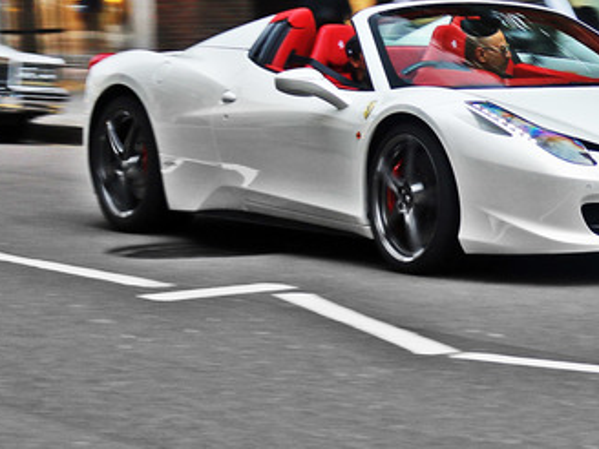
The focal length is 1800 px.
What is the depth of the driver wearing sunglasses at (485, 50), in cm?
812.5
